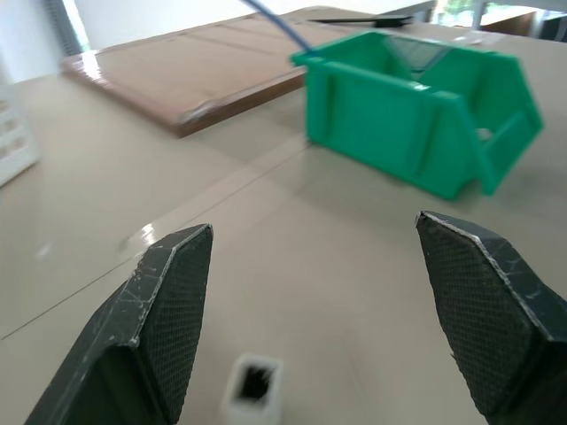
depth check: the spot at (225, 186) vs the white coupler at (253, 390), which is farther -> the spot at (225, 186)
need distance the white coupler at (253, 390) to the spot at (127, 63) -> 50.9 centimetres
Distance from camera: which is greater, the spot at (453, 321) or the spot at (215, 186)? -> the spot at (215, 186)
